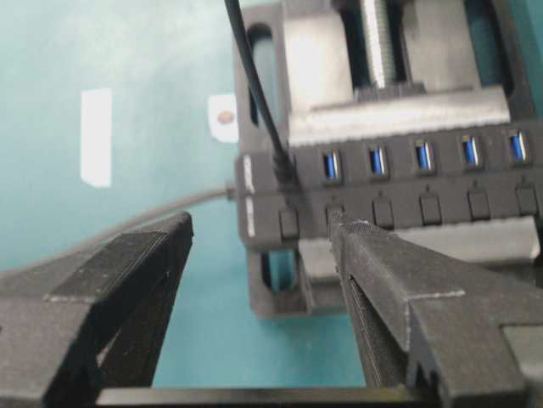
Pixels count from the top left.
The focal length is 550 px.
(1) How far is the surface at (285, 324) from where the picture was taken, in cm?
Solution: 28.8cm
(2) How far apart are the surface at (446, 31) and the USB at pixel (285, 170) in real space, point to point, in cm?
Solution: 12.9cm
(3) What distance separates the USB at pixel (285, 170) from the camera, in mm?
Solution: 240mm
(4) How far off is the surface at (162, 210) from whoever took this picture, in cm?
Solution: 27.3cm
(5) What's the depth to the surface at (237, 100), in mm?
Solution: 321mm
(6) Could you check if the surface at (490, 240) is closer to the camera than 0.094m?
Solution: no
